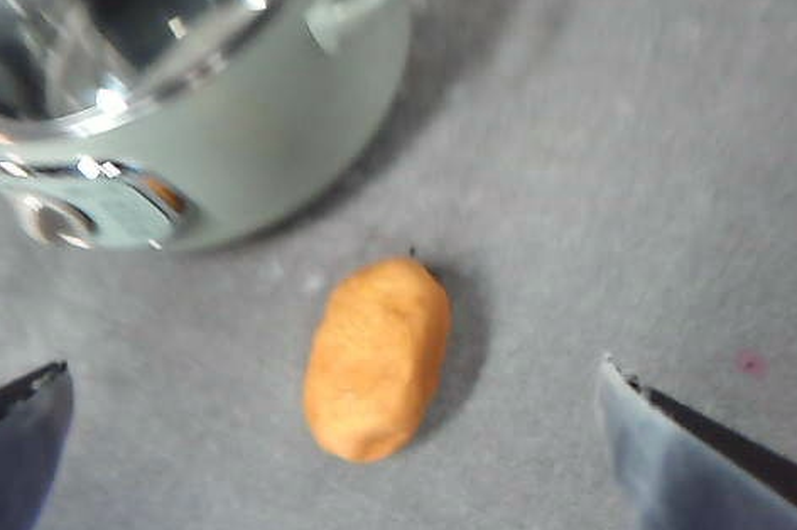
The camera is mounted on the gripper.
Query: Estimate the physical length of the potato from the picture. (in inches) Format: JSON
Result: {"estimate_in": 3.6}
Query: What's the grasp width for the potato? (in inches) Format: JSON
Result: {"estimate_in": 2.3}
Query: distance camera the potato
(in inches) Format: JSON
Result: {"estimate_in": 12.4}
